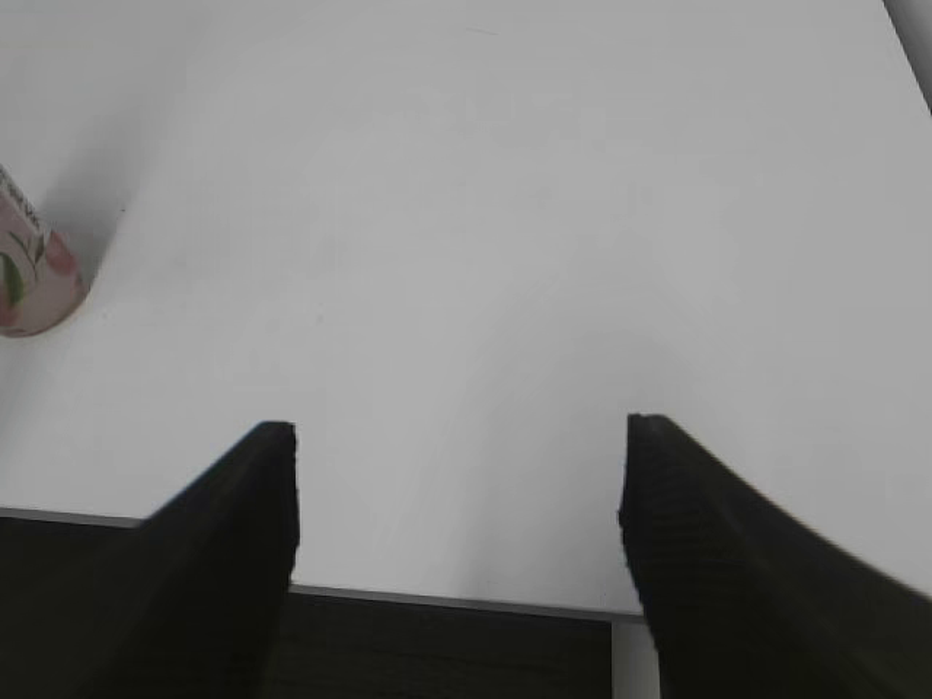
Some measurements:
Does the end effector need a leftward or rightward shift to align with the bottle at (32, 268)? left
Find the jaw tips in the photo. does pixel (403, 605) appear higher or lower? lower
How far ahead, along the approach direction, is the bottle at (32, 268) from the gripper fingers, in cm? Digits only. 27.8
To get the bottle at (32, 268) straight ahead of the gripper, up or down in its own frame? down
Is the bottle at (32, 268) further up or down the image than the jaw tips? up
